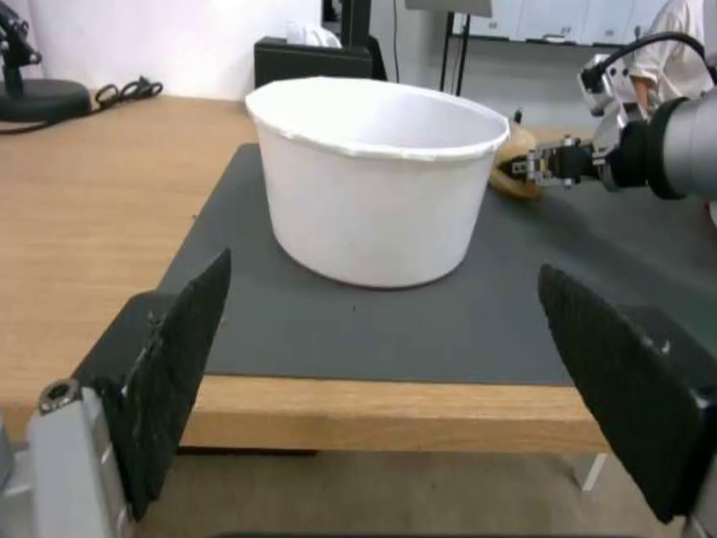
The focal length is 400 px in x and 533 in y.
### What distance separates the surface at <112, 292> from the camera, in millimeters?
312mm

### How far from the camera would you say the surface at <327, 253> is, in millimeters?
323mm

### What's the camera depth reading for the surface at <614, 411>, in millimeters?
97mm

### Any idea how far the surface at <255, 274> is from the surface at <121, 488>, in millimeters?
269mm

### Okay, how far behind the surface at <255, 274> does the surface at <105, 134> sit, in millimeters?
238mm

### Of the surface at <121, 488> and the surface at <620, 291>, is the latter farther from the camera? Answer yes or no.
yes

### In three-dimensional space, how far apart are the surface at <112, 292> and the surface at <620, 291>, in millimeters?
444mm

